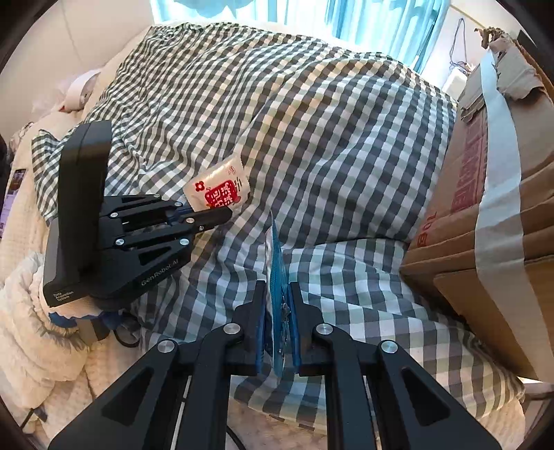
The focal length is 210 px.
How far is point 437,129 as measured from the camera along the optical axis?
16.3 cm

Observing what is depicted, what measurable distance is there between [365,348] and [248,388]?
6.9 cm

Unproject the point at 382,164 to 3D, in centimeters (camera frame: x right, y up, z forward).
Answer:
(9.3, 6.0, 16.4)

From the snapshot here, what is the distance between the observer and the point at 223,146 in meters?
0.241

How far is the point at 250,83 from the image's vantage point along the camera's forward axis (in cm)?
22.5

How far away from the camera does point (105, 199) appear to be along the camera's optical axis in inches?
6.00

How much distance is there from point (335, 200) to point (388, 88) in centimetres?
16.1

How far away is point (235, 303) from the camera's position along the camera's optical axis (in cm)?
16.4

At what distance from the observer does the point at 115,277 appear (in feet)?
0.336

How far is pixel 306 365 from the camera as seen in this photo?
66 millimetres

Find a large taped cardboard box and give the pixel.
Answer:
[492, 194]

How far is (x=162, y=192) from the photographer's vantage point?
0.738 feet

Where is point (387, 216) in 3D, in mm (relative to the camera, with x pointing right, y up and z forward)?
(92, 13, 161)

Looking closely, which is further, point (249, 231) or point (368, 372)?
point (249, 231)

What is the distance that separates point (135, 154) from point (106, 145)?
0.745ft

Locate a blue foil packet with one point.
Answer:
(277,256)

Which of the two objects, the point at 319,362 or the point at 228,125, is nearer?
the point at 319,362

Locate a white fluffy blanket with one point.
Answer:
(31,332)

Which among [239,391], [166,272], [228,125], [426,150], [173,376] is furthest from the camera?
[228,125]

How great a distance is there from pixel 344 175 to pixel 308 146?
5.5 centimetres
